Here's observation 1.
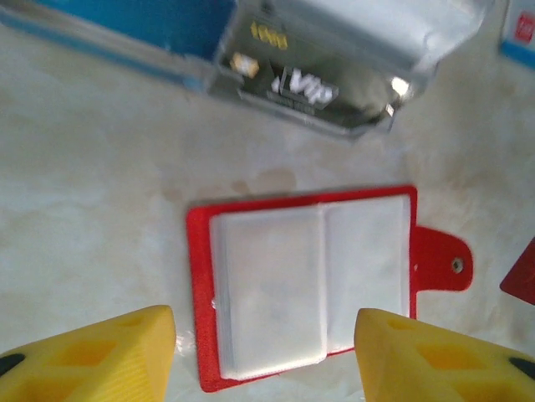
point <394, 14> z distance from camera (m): 0.135
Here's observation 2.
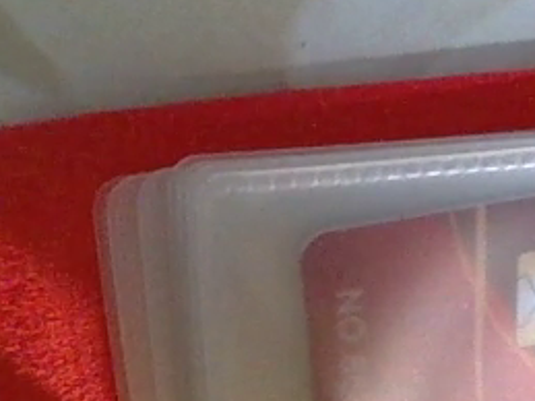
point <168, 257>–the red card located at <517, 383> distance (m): 0.041
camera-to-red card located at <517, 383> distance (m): 0.087
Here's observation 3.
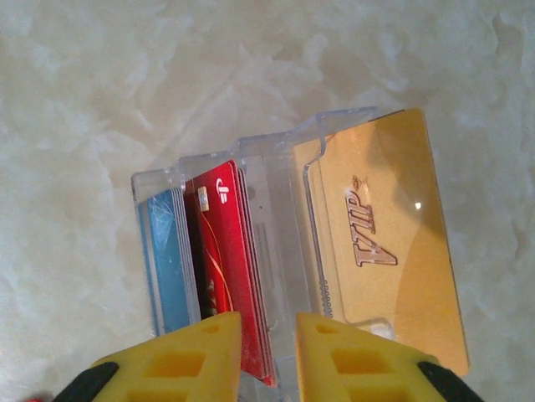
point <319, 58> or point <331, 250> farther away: point <319, 58>
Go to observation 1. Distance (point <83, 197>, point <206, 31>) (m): 0.094
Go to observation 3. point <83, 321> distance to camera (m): 0.179
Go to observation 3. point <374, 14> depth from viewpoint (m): 0.232
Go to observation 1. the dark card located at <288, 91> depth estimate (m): 0.163
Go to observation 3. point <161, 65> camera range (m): 0.199
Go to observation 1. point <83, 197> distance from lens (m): 0.155
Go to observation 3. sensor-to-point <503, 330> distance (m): 0.232
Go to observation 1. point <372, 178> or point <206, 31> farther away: point <372, 178>
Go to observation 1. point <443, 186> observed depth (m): 0.240
